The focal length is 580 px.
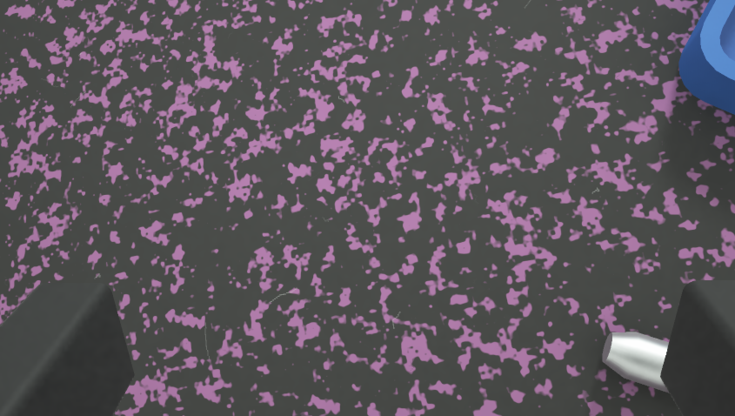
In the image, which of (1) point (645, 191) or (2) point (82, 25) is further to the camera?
(2) point (82, 25)

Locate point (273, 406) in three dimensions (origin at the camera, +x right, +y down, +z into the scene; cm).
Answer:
(-3.4, 7.1, 20.7)

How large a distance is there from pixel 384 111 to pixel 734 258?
0.131m

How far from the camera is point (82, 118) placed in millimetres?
246

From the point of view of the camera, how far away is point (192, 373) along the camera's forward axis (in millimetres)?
215

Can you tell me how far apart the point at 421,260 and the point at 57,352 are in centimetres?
13.9

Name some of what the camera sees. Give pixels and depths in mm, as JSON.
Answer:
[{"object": "plug", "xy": [636, 358], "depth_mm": 176}]

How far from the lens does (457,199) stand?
0.692 ft

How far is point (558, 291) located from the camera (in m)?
0.198

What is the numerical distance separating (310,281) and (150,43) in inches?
4.94

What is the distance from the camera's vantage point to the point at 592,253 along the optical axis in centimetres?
19.9

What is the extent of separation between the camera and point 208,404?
8.33 inches

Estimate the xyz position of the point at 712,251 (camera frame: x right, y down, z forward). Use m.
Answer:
(0.115, 0.015, 0.192)

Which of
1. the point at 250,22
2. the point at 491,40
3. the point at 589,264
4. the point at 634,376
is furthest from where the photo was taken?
the point at 250,22

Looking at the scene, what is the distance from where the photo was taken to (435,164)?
215 mm

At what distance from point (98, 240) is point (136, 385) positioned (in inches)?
2.34

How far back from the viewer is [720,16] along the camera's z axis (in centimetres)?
18.7

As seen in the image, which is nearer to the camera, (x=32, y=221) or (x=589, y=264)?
(x=589, y=264)
